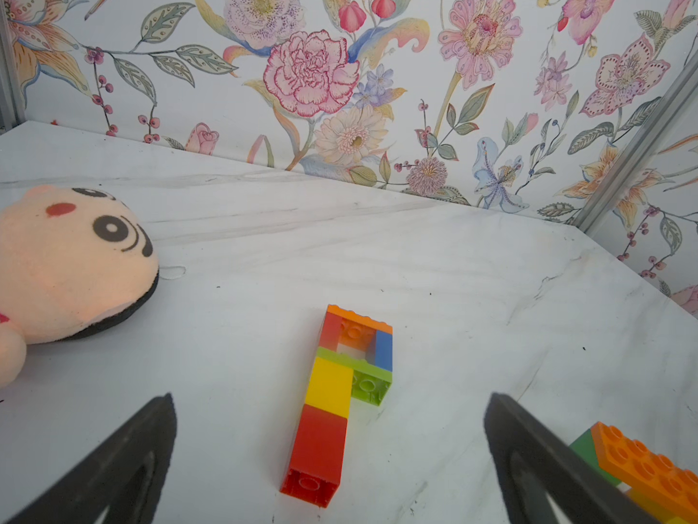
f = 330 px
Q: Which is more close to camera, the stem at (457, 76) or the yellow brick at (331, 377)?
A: The yellow brick
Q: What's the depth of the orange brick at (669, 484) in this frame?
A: 21.3 centimetres
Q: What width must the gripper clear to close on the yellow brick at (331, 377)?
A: 3.1 centimetres
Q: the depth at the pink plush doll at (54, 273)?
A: 19.8 centimetres
